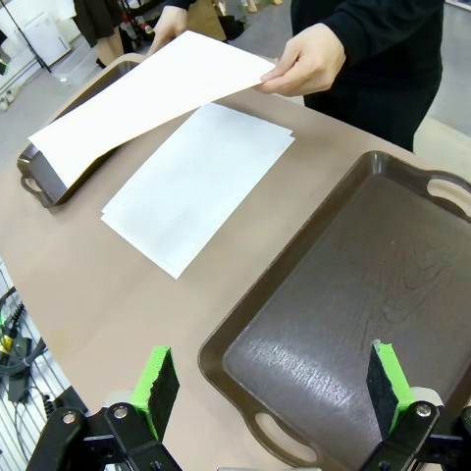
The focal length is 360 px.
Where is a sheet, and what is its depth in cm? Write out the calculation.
Position in the image: (185, 190)
Opposite edges: (136, 248), (248, 115)
Apparent span = sqrt((248 - 136)**2 + (248 - 115)**2) = 174 px
Real span ~ 31.3 cm
Distance from the camera = focal length * real span / apparent span = 360 * 31.3 / 174 = 64.8 cm
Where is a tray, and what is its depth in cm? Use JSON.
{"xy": [391, 264], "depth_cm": 42.3}
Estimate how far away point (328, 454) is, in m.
0.344
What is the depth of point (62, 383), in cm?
56.8
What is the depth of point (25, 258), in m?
0.650
